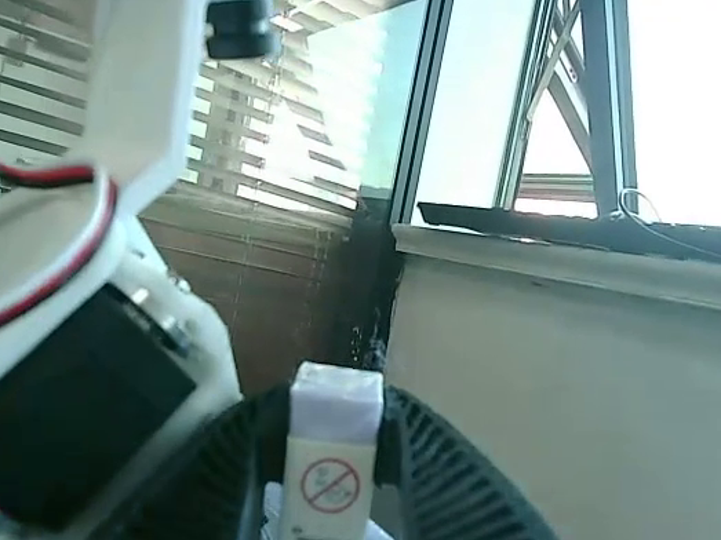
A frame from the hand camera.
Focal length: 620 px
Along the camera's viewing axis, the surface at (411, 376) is 0.698 meters out.
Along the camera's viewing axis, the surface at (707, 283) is 0.434 meters out.
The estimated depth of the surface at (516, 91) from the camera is 0.843 meters.
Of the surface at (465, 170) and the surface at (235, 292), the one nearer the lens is the surface at (235, 292).
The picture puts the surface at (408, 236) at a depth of 0.723 meters.
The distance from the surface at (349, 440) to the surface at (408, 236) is 0.613 meters.
